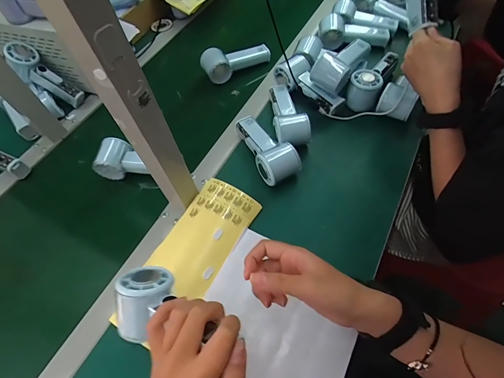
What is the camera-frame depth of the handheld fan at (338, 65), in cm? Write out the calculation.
Edge pixels: (360, 39), (322, 88)
Physical size parallel to the image plane ~ 12.1 cm
Size in the image = sqrt((360 - 322)**2 + (88 - 39)**2) = 62 px
Focal length ~ 300 px
Depth = focal length * physical size / size in the image = 300 * 12.1 / 62 = 58.5 cm
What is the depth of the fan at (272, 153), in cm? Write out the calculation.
Edge pixels: (248, 116), (283, 179)
Physical size parallel to the image plane ~ 12.8 cm
Size in the image = sqrt((283 - 248)**2 + (179 - 116)**2) = 72 px
Depth = focal length * physical size / size in the image = 300 * 12.8 / 72 = 53.3 cm
